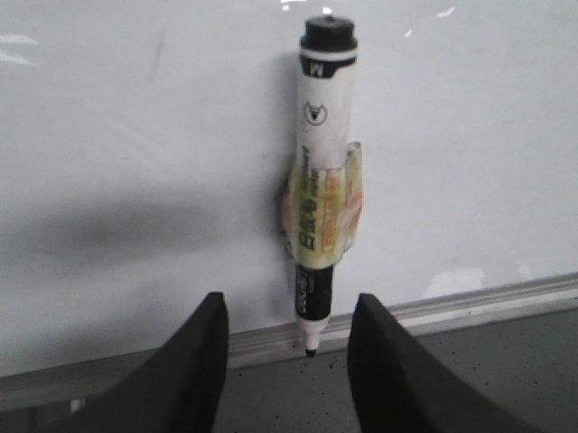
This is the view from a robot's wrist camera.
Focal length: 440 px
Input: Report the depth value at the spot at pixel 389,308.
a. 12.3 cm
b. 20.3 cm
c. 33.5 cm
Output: b.
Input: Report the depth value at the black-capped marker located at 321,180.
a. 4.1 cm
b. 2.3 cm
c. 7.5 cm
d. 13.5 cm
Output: d.
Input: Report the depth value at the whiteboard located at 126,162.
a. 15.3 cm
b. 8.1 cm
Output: a.
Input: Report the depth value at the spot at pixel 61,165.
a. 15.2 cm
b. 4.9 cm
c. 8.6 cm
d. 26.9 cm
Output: a.
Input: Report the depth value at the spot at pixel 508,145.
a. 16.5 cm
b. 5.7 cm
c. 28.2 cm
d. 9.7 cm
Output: a.
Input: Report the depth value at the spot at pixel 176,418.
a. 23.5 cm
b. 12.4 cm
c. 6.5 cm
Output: c.
